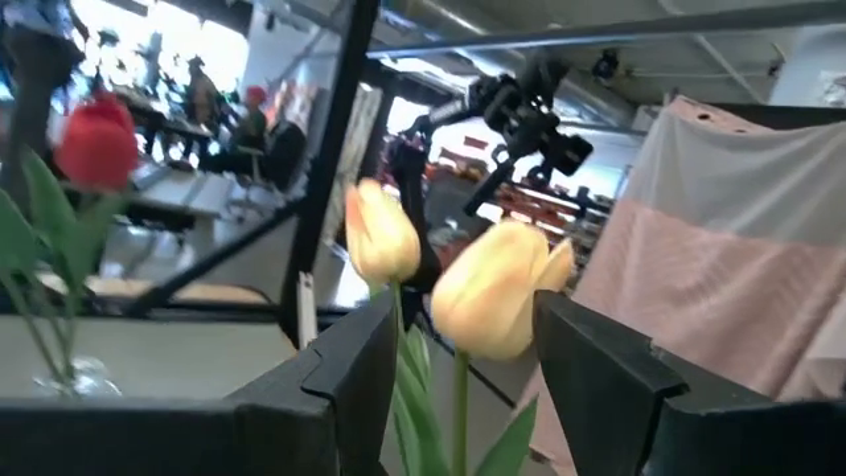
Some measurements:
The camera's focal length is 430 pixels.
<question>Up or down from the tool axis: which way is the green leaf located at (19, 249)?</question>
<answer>down</answer>
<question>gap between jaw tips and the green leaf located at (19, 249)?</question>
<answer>310 mm</answer>
